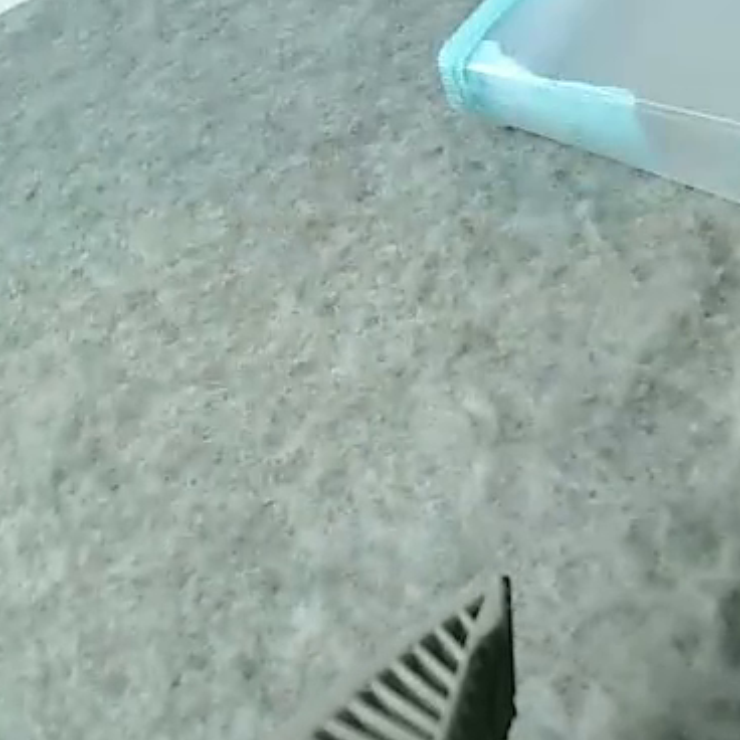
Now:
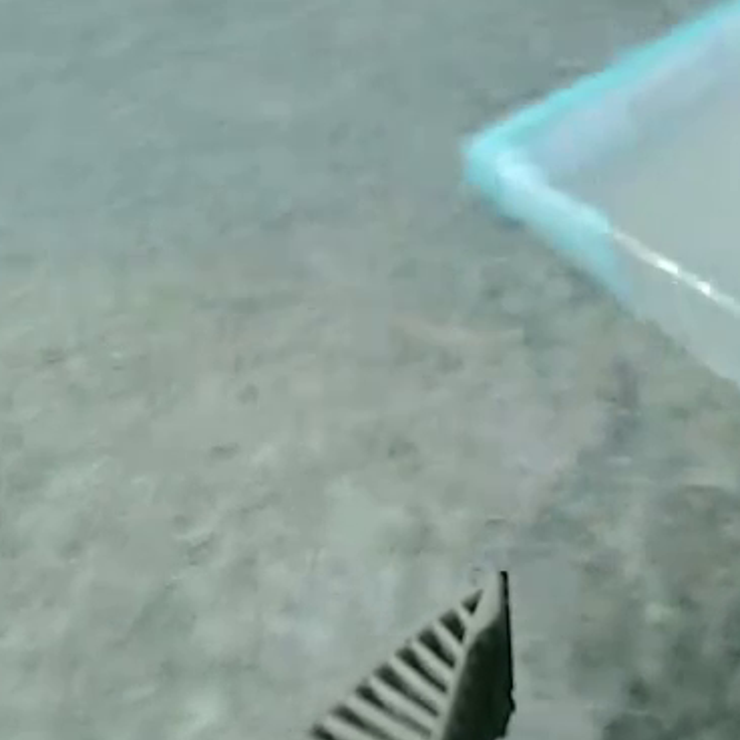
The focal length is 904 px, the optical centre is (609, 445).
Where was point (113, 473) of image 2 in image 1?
[199, 408]
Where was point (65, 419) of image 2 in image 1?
[151, 363]
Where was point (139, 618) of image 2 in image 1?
[232, 544]
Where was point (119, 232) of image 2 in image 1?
[191, 180]
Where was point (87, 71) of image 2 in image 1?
[152, 37]
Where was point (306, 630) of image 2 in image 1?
[395, 540]
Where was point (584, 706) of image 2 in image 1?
[692, 591]
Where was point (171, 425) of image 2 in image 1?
[251, 355]
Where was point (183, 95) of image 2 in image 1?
[243, 42]
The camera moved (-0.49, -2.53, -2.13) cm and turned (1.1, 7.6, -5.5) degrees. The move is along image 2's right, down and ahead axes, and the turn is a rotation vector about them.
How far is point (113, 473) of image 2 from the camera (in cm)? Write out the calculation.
In image 1: (199, 408)
Lens distortion: small
Corrected for the turn = (199, 408) rotated by (-1.1, -7.6, 5.5) degrees = (50, 375)
Disparity in y = 375 - 473 = -98 px
Pixels from centre = 375 - 445 = -70 px
Depth = (focal length * move down - pixels from centre * move ahead) / disparity = (904 * (-2.53) - (-70) * (-2.13)) / (-98) = (-2287.12 - 149.1) / (-98) = -2436.22 / (-98) = 24.9 cm
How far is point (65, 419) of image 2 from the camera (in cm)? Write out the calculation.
In image 1: (151, 363)
Lens distortion: small
Corrected for the turn = (151, 363) rotated by (-1.1, -7.6, 5.5) degrees = (0, 322)
Disparity in y = 322 - 419 = -97 px
Pixels from centre = 322 - 445 = -123 px
Depth = (focal length * move down - pixels from centre * move ahead) / disparity = (904 * (-2.53) - (-123) * (-2.13)) / (-97) = (-2287.12 - 261.99) / (-97) = -2549.11 / (-97) = 26.3 cm
